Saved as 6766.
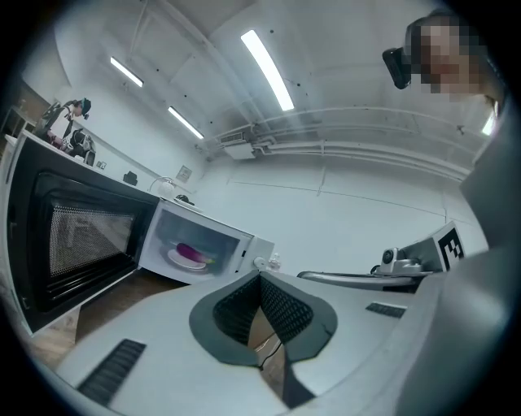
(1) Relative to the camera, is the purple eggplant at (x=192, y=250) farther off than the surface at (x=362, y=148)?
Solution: no
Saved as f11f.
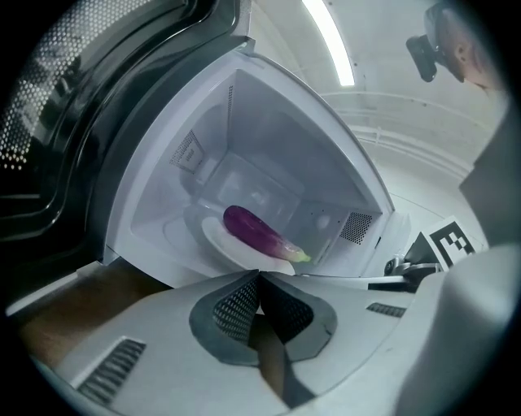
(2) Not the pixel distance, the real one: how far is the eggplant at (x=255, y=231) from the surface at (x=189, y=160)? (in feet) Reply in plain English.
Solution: approx 0.6 ft
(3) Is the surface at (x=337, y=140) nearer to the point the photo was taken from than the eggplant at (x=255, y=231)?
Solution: yes
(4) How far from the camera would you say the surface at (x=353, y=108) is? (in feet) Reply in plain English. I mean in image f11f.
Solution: Maybe 5.1 ft.
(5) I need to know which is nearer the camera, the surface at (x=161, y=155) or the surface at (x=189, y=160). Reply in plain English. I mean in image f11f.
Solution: The surface at (x=161, y=155), I think.
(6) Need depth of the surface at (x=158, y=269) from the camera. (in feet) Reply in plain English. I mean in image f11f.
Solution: It's about 0.3 ft away.
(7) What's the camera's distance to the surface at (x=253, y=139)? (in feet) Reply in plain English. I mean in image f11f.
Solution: Close to 0.7 ft.
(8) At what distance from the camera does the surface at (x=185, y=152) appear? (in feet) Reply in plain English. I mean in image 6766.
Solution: I'd estimate 12.0 ft.
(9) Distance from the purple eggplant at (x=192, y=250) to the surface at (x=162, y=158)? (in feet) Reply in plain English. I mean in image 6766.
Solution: Estimated: 14.1 ft.
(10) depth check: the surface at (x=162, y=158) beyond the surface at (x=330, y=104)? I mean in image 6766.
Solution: yes
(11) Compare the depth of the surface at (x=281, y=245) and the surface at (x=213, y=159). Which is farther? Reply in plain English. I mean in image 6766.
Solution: Looks like the surface at (x=213, y=159).
